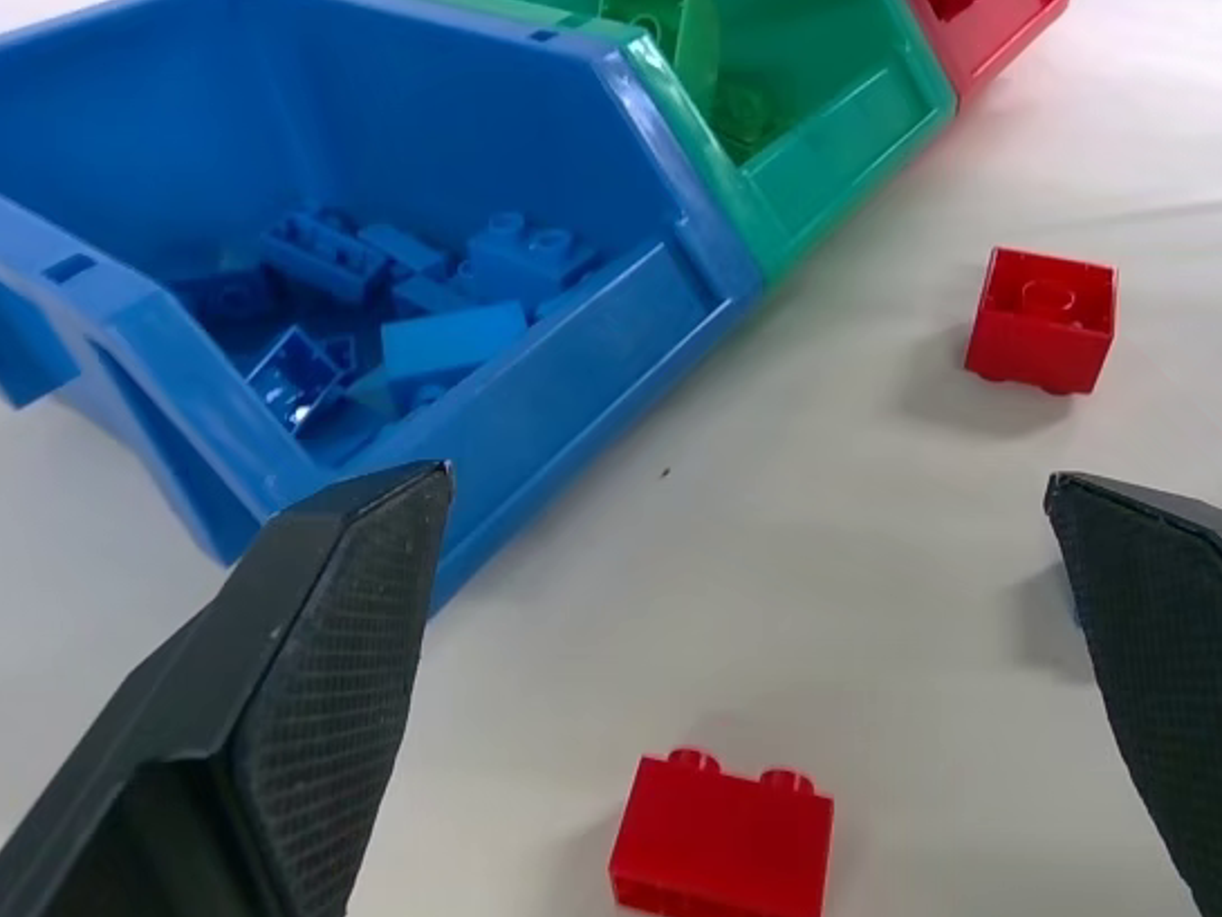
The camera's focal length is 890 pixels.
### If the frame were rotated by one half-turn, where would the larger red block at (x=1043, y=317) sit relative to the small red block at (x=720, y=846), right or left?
Left

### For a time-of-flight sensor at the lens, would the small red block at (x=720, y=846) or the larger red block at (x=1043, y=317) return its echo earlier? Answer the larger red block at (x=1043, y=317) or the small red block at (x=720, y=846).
The small red block

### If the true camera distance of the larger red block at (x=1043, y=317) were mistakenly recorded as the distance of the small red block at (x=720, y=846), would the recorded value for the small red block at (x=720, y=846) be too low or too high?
Too high

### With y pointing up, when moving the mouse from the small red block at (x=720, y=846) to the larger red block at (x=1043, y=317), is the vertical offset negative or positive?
Positive

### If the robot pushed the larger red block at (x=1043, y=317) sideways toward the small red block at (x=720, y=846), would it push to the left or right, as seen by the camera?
Left

